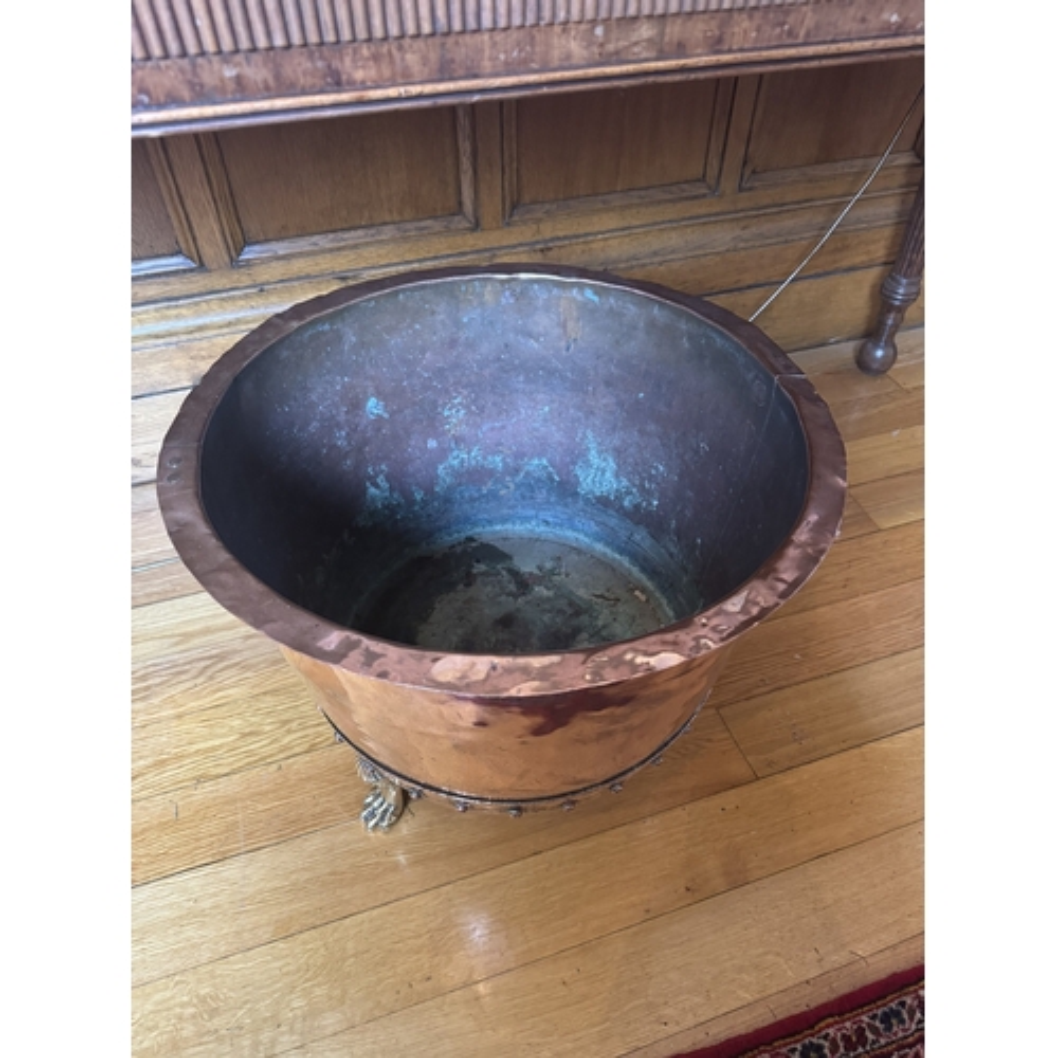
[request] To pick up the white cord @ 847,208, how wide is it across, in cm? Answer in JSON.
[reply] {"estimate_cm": 0.6}
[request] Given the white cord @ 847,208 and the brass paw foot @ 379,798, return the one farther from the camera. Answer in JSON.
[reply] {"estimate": "white cord"}
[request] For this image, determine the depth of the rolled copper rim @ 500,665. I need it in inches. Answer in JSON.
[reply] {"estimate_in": 35.1}
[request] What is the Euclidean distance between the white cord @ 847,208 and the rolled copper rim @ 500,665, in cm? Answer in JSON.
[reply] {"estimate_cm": 90.2}
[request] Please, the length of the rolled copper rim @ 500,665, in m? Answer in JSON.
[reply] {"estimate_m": 0.485}
